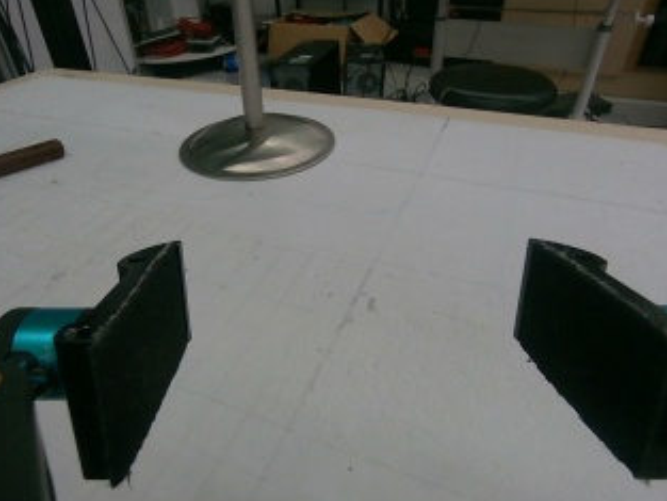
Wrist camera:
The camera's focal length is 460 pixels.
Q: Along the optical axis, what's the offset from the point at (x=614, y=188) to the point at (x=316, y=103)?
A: Around 165 mm deeper.
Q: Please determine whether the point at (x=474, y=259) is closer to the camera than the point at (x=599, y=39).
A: yes
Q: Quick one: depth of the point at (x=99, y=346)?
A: The camera is 63 mm from the point at (x=99, y=346).
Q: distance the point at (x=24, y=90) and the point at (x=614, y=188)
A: approx 704 mm
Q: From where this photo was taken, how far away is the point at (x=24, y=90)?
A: The point at (x=24, y=90) sits about 606 mm away.
